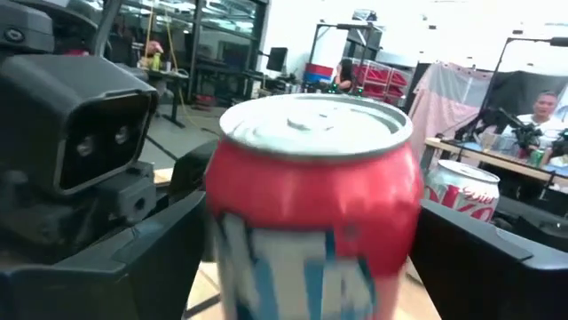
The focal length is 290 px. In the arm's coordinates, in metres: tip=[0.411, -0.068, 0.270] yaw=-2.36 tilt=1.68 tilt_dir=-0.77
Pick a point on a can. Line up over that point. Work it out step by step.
Can: at (310, 204)
Where the gripper would land: (310, 205)
Gap right in the image ≈ -0.008 m
Gap up in the image ≈ -0.040 m
Image right, in the arm's axes = (cos(yaw), sin(yaw)) = (cos(-2.36), sin(-2.36)) = (-0.710, -0.704)
Image up, in the arm's axes = (-sin(yaw), cos(yaw)) = (0.704, -0.710)
Move = gap right × image right + gap up × image up = -0.008 × (-0.710, -0.704) + (-0.040) × (0.704, -0.710) = (-0.022, 0.034) m
New position = tip + move = (0.411, -0.068) + (-0.022, 0.034) = (0.389, -0.034) m
Length of the move = √((-0.022)² + 0.034²) = 0.040 m
Lined up before moving (within 0.02 m)? 0.040 ≥ 0.02, so no
